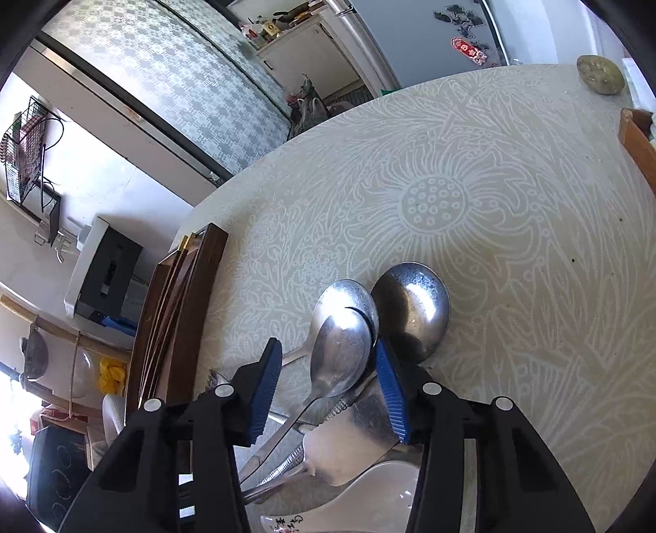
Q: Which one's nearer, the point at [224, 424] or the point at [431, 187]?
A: the point at [224, 424]
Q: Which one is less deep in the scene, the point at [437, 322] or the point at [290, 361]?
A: the point at [437, 322]
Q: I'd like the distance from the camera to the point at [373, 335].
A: about 10.9 cm
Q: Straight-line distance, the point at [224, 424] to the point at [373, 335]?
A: about 7.3 cm
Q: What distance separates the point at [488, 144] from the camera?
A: about 13.6 cm
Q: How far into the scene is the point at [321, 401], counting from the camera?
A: about 13.2 cm
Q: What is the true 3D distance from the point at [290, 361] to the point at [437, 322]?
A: about 9.7 cm
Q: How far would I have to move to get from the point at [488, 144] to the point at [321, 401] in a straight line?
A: about 20.6 cm
